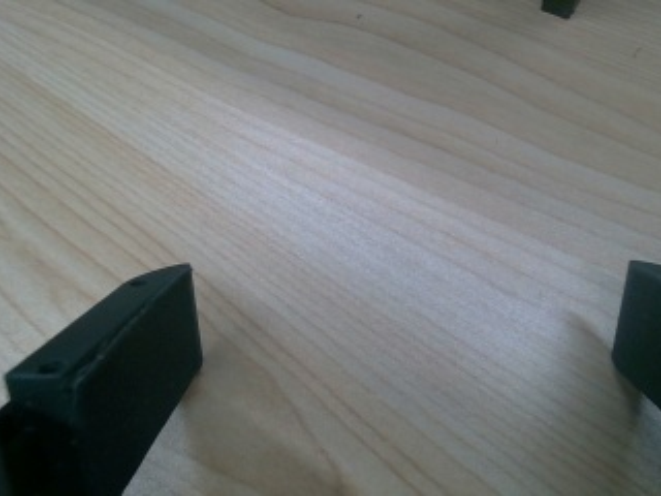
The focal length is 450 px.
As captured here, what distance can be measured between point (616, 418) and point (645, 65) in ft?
0.343

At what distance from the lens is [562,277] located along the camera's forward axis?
95 millimetres

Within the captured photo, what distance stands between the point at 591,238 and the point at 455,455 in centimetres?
5.8

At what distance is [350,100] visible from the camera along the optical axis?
0.124 meters

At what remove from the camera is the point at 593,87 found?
12.2 centimetres

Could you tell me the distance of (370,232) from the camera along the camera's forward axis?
10.3 cm

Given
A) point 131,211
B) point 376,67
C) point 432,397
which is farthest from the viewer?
point 376,67

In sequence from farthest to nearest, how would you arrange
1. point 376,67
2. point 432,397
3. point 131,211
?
1. point 376,67
2. point 131,211
3. point 432,397

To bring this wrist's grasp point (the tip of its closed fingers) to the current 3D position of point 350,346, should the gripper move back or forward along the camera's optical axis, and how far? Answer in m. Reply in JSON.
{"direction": "back", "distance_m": 0.020}

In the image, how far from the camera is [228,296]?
0.098 meters

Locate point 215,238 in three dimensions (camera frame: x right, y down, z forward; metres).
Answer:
(-0.026, -0.002, 0.105)

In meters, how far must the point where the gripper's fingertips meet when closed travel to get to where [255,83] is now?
0.069

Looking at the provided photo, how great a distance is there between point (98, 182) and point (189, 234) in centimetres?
2.9

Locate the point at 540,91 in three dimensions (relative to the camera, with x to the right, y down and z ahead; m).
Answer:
(0.059, -0.044, 0.122)

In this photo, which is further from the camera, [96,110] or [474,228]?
[96,110]

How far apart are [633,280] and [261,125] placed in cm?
9.3

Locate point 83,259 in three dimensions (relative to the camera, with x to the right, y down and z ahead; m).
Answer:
(-0.055, 0.003, 0.104)

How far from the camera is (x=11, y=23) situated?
0.478 feet

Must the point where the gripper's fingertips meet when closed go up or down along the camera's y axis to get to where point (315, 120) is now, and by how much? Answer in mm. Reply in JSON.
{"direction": "up", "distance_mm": 43}

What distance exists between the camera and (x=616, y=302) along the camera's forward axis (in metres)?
0.092

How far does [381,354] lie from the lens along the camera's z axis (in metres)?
0.090

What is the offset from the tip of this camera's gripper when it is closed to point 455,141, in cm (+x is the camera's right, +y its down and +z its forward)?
(1.6, -3.6, 0.4)

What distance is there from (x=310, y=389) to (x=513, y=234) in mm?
57

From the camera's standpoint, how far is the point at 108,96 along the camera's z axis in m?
0.128

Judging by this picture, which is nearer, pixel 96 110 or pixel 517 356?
pixel 517 356

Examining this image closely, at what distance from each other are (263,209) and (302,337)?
0.033 m

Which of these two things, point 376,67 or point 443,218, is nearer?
point 443,218
